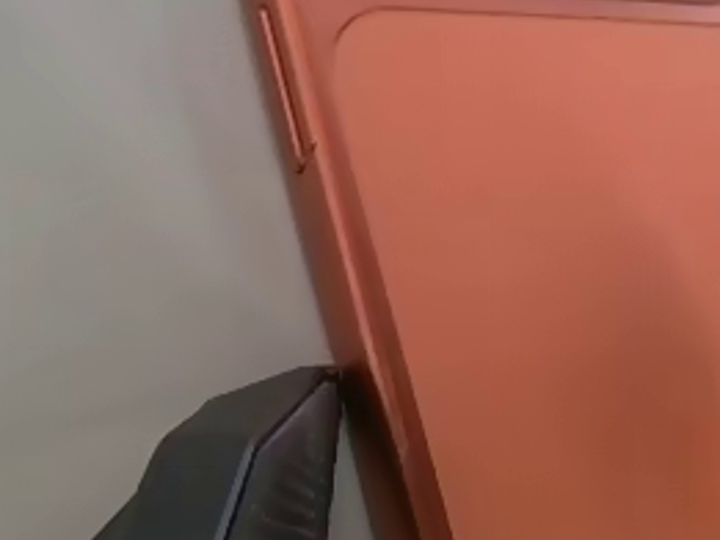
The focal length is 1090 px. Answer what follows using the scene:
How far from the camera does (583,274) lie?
11.2cm

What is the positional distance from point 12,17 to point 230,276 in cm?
3.1

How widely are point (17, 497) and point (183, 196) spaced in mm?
32

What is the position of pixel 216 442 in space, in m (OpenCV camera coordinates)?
(-0.011, 0.013, 0.085)

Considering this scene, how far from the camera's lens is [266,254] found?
0.108 meters

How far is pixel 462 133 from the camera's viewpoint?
0.111m

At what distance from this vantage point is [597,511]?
10.3 centimetres

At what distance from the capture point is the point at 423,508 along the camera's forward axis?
0.312 feet

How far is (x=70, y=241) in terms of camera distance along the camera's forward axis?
101mm

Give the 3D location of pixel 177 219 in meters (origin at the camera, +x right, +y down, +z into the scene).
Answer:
(-0.017, -0.005, 0.106)

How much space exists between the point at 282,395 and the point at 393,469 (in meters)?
0.012

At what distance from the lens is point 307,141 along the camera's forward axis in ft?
0.346

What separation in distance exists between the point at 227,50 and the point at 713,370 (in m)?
0.062

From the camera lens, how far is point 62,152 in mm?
104

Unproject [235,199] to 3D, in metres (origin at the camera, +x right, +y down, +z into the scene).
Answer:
(-0.012, -0.007, 0.109)

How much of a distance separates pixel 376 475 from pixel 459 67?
4.3 centimetres

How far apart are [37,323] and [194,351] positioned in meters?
0.014

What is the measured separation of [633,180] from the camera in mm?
122
